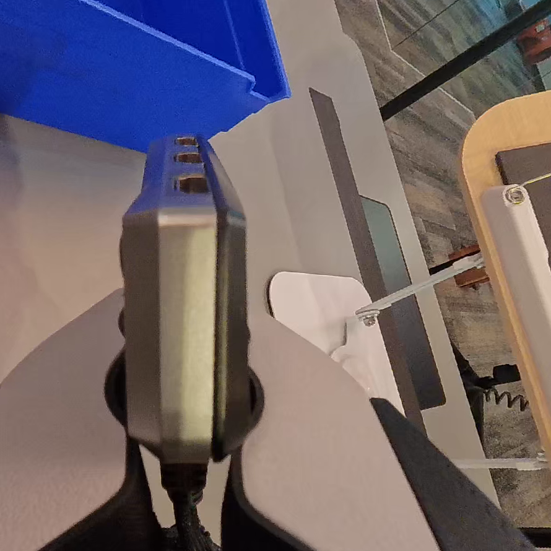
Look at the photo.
Q: The grey switch located at [181, 314] further away than the point at [412, 367]? Write 1 for yes and 0 for no.
A: 0
Q: The point at [144, 361] further away than the point at [543, 212]? Write 1 for yes and 0 for no.
A: 0
Q: The point at [258, 127] further away than the point at [457, 138]? Write 1 for yes and 0 for no.
A: 0
Q: The point at [446, 30] further away than the point at [316, 259]? Write 1 for yes and 0 for no.
A: 1
Q: If you stretched a string from the grey switch located at [181, 314] straight to the point at [543, 212], how long would it be?
A: 35.2 centimetres
Q: Please give distance of the point at [412, 367] from the point at [457, 138].
A: 362.6 centimetres
Q: How far is the point at [258, 127] to the point at [144, 361]?
A: 46.9 centimetres
